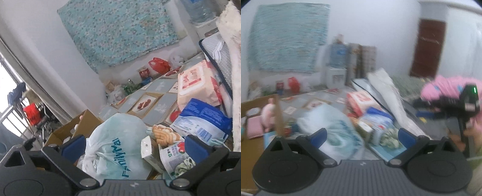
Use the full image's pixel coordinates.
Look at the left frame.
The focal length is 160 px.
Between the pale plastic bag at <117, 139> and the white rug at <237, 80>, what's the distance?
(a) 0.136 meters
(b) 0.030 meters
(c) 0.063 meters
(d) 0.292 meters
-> d
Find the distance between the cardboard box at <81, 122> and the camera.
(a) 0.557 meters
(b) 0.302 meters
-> a
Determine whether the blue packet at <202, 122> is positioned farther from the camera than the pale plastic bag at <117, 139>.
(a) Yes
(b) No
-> b
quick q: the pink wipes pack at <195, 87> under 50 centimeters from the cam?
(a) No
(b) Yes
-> b
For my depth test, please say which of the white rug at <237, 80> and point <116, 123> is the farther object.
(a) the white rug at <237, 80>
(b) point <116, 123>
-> b
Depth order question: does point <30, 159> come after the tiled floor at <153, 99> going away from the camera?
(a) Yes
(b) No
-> b
